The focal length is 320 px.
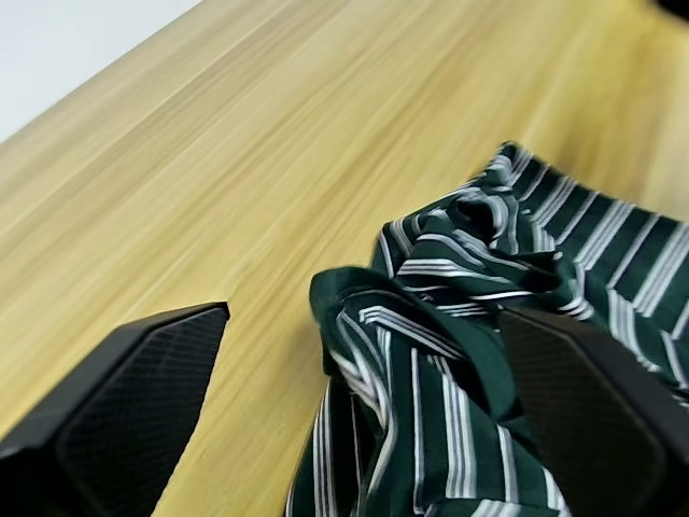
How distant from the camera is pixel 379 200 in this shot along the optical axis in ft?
0.85

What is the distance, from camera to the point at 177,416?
73 mm

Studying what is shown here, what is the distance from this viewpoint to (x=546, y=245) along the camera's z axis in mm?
201

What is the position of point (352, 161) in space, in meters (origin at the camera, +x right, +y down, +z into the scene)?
(0.003, -0.107, 0.294)

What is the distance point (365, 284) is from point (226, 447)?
0.12m

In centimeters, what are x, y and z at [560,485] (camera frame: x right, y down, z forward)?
(4.4, 4.3, 6.8)

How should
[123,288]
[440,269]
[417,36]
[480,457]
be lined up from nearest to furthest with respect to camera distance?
1. [480,457]
2. [440,269]
3. [123,288]
4. [417,36]

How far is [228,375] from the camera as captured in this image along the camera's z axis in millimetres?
204

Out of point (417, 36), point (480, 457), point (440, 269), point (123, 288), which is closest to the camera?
point (480, 457)

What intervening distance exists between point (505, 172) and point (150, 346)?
0.25 meters

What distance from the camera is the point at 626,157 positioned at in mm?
232

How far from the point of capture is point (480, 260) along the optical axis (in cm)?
20.4

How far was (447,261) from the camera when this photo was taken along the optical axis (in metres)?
0.20

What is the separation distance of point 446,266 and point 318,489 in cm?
14.0

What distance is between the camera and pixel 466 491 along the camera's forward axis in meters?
0.14

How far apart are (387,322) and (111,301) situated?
0.22 m

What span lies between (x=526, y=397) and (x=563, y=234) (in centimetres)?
16.5

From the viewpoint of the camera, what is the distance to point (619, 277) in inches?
7.34

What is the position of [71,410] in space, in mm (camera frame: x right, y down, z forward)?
(-42, 20, 49)

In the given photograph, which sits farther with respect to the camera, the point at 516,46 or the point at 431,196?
the point at 516,46

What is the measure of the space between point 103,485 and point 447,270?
0.596ft

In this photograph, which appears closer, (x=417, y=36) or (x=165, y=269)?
(x=165, y=269)

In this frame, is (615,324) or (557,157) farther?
(557,157)
